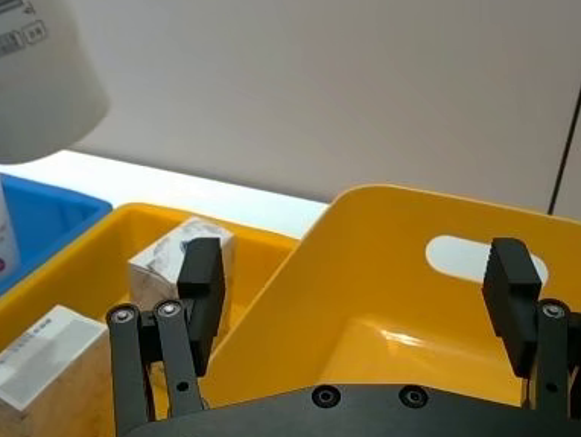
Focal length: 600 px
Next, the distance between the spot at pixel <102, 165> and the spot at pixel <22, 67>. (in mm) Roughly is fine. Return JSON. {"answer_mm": 511}
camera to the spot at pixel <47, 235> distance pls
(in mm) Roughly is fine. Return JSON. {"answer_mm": 517}
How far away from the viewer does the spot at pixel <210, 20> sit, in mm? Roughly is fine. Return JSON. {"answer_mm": 555}
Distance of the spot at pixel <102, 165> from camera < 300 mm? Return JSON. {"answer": false}
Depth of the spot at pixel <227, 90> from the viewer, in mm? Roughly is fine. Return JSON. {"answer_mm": 583}
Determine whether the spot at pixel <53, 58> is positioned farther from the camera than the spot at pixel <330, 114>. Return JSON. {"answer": false}
